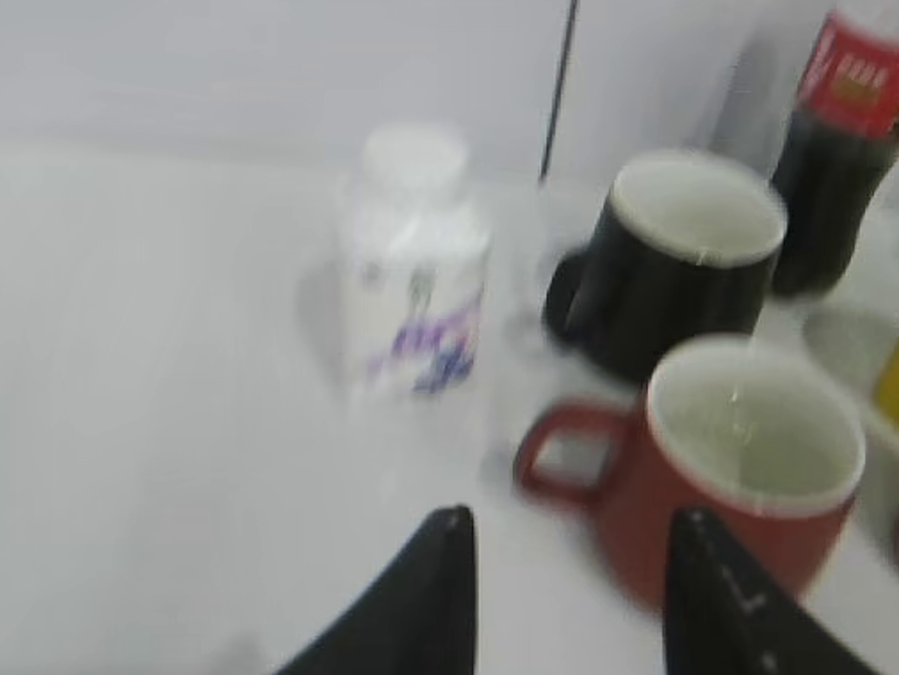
Input: From the wrist cam's point of view, where is the bottle near <885, 48> relative to the gripper's aim, horizontally and vertically?
Output: right 6 inches / up 2 inches
Input: would 16 inches of forward travel leave the gripper short of the bottle near <885, 48>
(yes/no)
Output: no
Input: lateral delta fingertips to the red cup
Output: right 3 inches
Input: How much more forward travel do the fingers need to be level with the red cup?
Output: 8 inches
